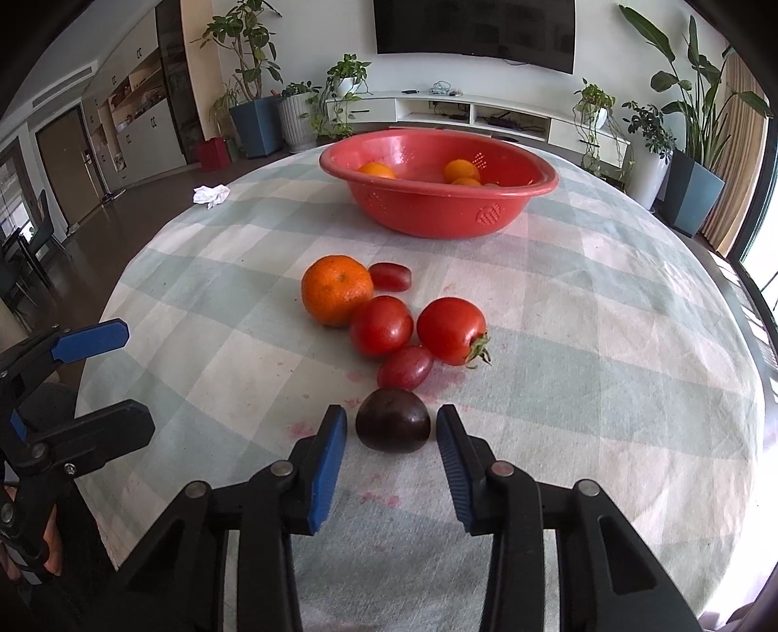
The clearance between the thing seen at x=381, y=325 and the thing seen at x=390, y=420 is 2.3 centimetres.
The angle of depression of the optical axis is 48°.
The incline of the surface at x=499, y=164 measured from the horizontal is 64°.
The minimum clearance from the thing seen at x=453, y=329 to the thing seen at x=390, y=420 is 2.6 centimetres.
